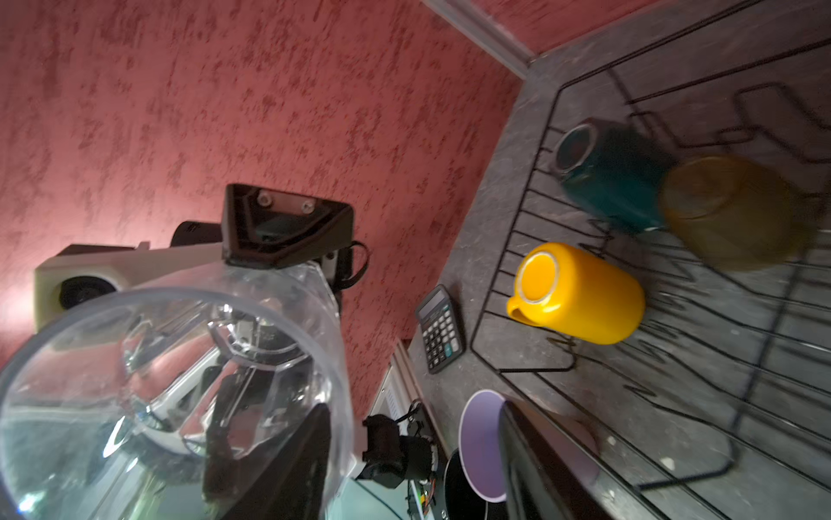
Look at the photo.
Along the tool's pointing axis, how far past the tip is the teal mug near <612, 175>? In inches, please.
8.0 in

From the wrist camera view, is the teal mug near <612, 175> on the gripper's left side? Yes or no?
no

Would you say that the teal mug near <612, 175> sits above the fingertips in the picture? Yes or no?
yes

